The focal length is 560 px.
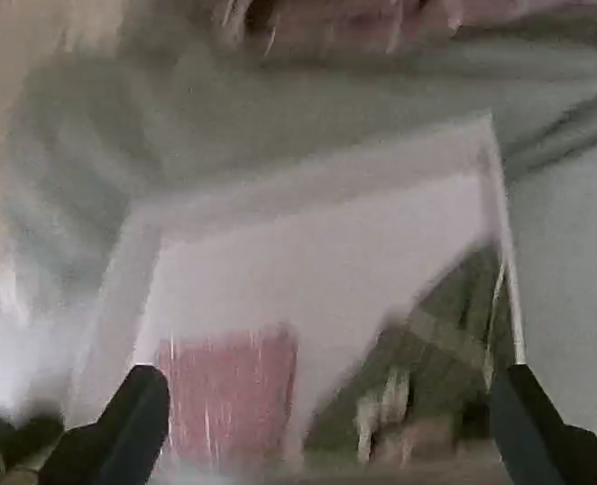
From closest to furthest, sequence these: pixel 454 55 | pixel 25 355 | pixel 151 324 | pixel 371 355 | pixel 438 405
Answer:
1. pixel 438 405
2. pixel 371 355
3. pixel 454 55
4. pixel 151 324
5. pixel 25 355

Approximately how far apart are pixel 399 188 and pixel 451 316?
0.461 feet

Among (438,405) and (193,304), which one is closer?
(438,405)

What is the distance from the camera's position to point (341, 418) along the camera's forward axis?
0.774 feet

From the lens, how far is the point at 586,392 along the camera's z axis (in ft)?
0.713

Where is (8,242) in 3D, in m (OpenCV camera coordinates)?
(-0.286, 0.001, 0.494)

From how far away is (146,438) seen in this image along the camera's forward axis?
97 mm

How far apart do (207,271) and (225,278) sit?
0.061 feet

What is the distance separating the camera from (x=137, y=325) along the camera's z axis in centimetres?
38.6

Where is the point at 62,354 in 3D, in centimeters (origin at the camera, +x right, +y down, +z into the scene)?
(-20.5, 9.7, 44.5)

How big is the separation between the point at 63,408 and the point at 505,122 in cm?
37.7

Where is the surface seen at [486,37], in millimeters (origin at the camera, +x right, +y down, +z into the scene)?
(105, -116, 286)

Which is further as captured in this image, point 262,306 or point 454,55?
point 262,306

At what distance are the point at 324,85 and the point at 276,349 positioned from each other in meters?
0.159

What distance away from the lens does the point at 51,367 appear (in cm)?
44.0

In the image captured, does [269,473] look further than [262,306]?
No

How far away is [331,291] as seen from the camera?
325 millimetres

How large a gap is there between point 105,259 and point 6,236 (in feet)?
0.439

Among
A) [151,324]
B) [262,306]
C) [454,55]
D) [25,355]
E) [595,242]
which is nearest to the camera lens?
[595,242]

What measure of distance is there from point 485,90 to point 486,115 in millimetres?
15

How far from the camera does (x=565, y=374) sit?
0.750ft

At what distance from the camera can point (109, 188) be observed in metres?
0.415

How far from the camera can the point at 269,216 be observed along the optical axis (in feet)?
1.275
